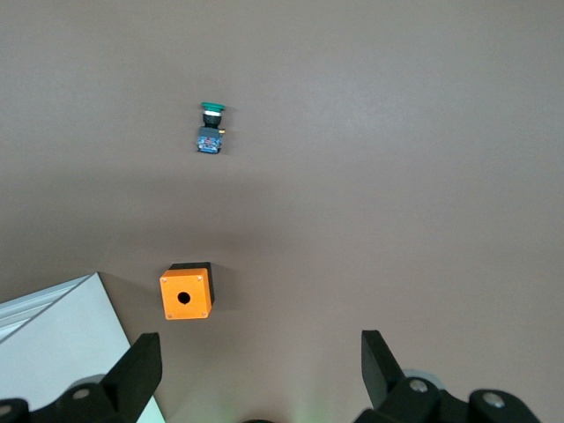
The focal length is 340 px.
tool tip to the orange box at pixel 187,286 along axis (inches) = 15.6
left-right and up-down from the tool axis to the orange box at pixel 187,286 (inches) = left by 5.8 / down by 4.3
